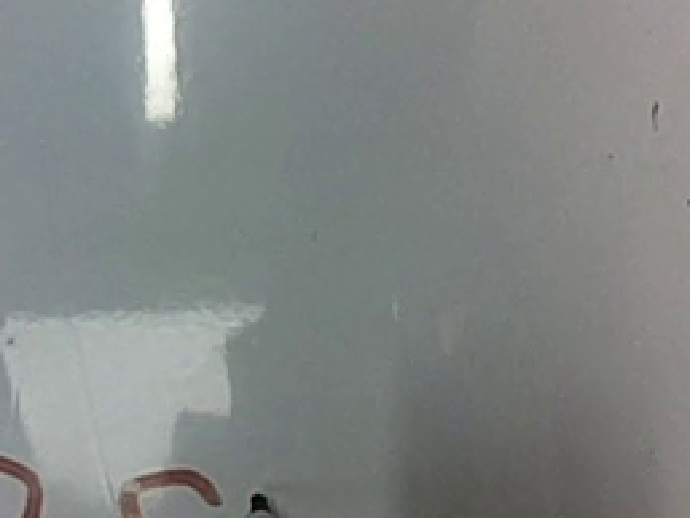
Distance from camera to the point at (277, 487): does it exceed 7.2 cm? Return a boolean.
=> true
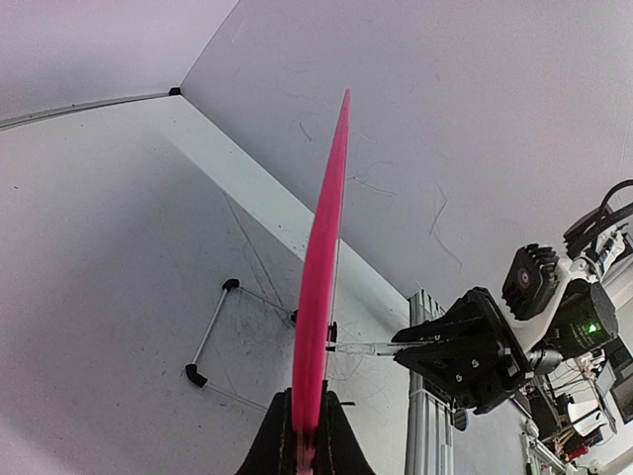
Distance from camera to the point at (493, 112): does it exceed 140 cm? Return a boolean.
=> false
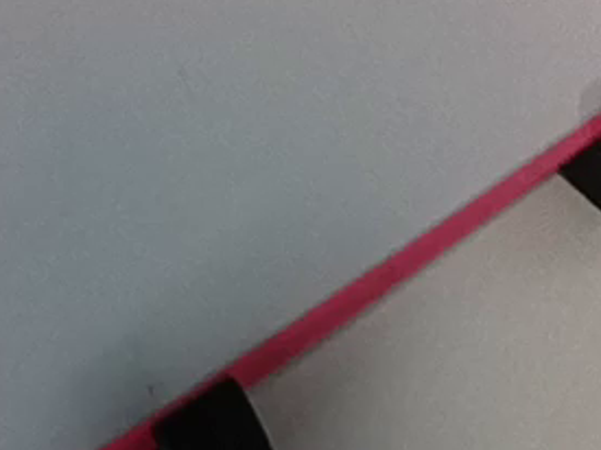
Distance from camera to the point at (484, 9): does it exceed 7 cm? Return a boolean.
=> true
